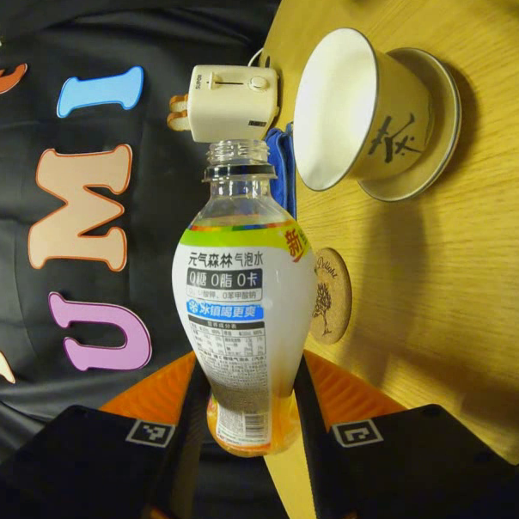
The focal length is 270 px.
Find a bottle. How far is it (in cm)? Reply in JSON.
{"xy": [243, 259], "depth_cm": 8.3}
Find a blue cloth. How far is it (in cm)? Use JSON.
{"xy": [277, 138], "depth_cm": 31.6}
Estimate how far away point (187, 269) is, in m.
0.09
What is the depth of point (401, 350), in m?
0.11
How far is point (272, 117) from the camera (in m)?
0.42
